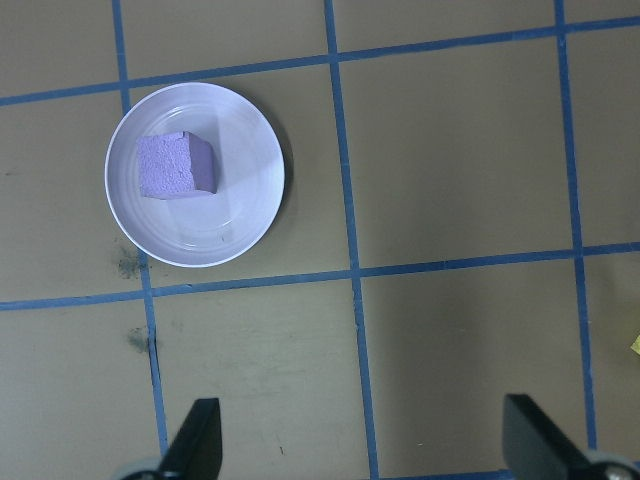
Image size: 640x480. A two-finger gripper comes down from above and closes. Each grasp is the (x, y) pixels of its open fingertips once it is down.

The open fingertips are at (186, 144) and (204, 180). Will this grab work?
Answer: No

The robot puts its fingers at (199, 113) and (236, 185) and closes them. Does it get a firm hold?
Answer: No

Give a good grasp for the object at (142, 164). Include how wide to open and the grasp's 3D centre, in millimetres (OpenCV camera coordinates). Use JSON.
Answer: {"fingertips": [[150, 200], [201, 132]], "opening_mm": 90, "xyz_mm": [-158, -75, 488]}

